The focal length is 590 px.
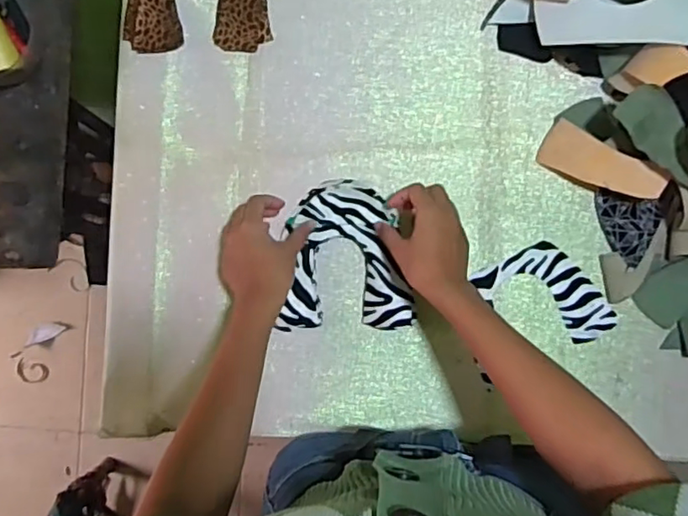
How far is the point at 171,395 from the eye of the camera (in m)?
0.66

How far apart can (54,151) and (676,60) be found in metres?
0.68

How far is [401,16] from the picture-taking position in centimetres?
68.5

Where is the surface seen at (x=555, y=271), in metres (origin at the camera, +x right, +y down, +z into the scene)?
(0.229, 0.016, 0.655)

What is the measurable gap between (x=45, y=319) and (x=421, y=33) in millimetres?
1157

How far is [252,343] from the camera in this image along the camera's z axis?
1.696 feet

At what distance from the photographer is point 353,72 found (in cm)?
68.0

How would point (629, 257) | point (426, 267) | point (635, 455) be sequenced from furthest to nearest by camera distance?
1. point (629, 257)
2. point (426, 267)
3. point (635, 455)

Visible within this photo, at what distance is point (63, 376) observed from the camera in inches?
55.23

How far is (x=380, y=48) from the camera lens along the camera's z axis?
26.84 inches

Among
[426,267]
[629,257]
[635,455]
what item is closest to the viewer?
[635,455]

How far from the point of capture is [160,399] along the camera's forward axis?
0.66 metres

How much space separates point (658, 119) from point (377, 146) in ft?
0.91

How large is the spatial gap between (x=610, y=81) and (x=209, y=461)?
1.834 ft

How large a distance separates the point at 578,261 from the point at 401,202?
0.673 ft

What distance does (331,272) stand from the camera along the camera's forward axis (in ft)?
2.16

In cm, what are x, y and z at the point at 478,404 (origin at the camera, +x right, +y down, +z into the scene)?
(14.4, 15.9, 64.0)

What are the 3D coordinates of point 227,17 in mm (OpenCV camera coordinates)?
(-135, -274, 679)

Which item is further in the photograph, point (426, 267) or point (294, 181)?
point (294, 181)

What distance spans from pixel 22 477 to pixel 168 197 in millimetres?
1093

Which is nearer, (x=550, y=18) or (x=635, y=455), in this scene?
(x=635, y=455)

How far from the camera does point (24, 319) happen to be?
140.6 cm

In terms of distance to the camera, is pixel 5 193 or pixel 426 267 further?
pixel 5 193
